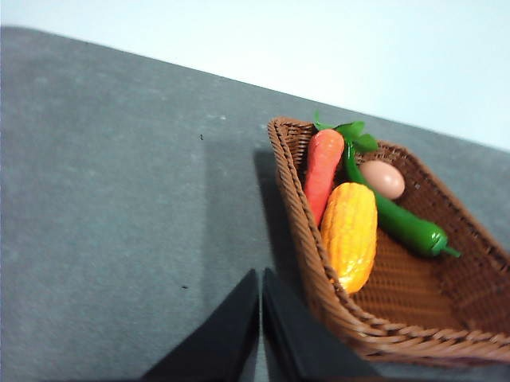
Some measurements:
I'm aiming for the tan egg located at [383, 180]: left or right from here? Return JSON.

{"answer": "right"}

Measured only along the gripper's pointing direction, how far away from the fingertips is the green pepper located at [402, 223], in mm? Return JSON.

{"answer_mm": 223}

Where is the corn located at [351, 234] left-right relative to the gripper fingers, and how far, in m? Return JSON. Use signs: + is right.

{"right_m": 0.069}

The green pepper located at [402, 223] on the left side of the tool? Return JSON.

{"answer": false}

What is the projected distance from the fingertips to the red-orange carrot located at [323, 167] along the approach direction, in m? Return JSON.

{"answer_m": 0.255}

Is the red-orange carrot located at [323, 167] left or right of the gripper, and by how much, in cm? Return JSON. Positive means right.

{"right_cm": 6.4}

